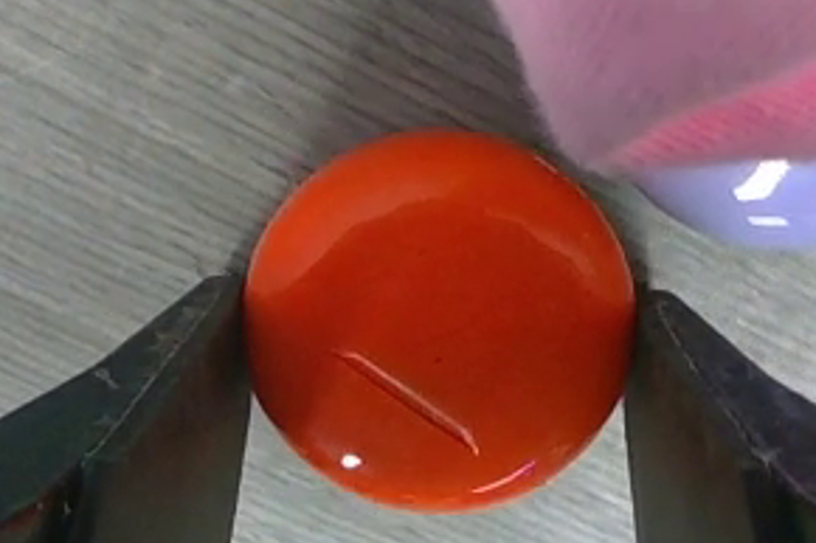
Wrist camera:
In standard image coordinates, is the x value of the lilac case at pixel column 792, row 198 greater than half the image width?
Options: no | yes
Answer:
yes
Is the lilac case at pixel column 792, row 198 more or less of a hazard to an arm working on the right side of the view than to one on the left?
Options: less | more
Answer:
more
